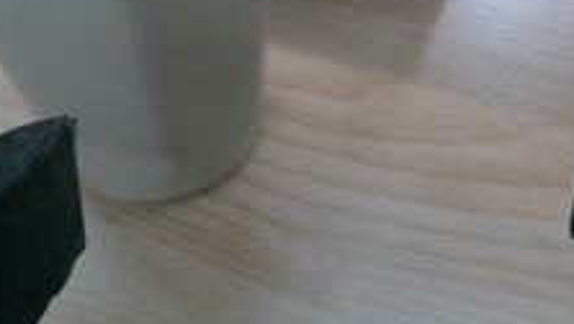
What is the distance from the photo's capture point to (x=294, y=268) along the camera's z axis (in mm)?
164

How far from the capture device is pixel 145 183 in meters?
0.17

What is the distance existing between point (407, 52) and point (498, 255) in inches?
3.19

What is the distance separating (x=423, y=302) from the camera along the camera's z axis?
0.521ft

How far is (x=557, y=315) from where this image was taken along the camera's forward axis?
0.16 m

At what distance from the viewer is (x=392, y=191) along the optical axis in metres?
0.18

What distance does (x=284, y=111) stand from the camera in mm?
193

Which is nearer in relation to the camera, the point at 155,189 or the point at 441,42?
the point at 155,189

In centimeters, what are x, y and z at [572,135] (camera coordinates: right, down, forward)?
(9.5, -0.9, 18.7)

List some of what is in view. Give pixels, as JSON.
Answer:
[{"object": "tumbler", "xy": [109, 16]}]

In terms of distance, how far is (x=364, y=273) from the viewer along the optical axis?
16.3 cm

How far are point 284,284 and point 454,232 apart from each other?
0.173 feet

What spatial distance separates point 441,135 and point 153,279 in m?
0.10

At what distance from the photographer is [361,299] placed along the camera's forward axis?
6.27 inches

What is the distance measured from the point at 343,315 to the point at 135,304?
57mm

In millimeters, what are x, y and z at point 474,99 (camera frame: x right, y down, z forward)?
(66, -22, 195)

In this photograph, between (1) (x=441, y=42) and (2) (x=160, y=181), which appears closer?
(2) (x=160, y=181)
